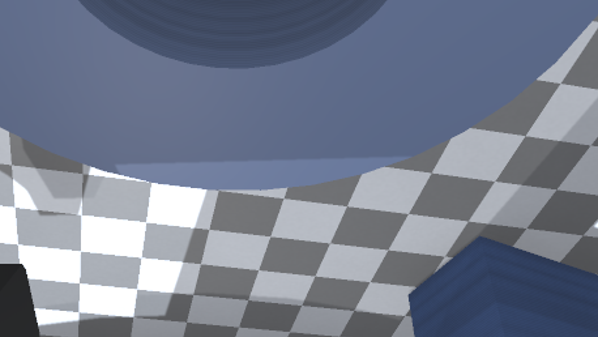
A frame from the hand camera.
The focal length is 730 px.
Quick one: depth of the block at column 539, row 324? about 11.9 cm
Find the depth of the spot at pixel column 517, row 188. about 11.7 cm
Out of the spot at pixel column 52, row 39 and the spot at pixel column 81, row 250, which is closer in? the spot at pixel column 52, row 39
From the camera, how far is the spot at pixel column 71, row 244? about 12.5 cm
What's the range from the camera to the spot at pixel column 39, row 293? about 13.6 cm
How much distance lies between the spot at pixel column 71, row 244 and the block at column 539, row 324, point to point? about 7.9 cm
